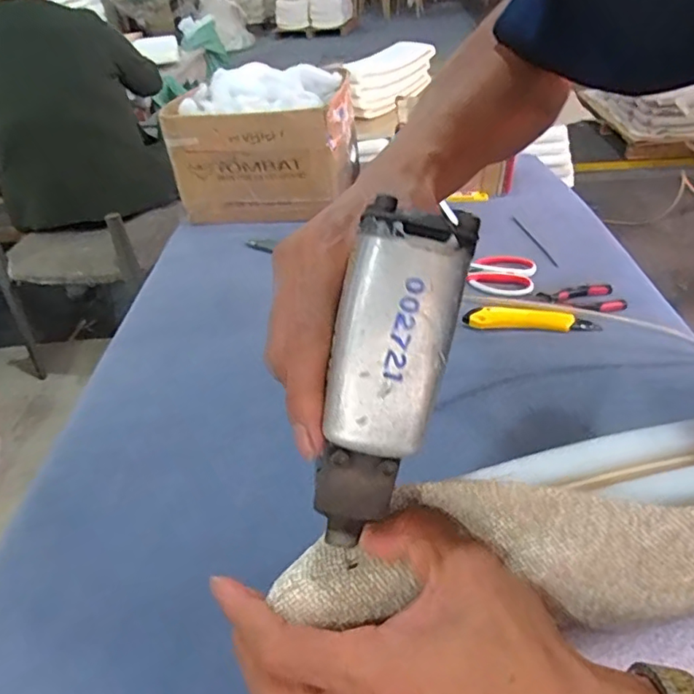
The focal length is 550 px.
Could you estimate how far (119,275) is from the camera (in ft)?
5.311

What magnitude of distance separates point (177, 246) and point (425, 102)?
740mm

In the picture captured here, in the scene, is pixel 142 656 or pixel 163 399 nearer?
pixel 142 656

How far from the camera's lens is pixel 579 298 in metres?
0.741

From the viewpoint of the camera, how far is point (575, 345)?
0.670 metres

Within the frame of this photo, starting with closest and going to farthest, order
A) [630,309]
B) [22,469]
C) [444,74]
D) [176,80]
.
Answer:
[444,74]
[630,309]
[22,469]
[176,80]

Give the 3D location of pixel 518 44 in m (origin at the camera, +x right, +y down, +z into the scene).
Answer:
(0.105, -0.185, 0.334)

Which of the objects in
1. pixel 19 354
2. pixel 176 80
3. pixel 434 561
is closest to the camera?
pixel 434 561

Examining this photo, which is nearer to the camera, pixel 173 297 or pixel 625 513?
pixel 625 513

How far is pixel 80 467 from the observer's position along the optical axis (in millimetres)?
565

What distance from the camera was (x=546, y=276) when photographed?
31.12 inches

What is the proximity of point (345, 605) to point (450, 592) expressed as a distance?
0.046m

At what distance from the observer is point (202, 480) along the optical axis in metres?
0.546

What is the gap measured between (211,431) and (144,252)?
1355 mm

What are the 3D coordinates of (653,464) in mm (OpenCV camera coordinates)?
(157, 60, 279)

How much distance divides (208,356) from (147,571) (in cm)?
30.3

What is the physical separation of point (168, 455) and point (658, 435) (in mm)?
464

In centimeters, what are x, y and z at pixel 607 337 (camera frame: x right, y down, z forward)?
(32.5, -1.2, 68.2)

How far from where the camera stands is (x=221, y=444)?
586 millimetres

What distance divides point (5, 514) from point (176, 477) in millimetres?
1210

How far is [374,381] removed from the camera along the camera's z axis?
19.7 cm

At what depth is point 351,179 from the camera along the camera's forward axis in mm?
1055

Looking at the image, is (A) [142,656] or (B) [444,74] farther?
(A) [142,656]
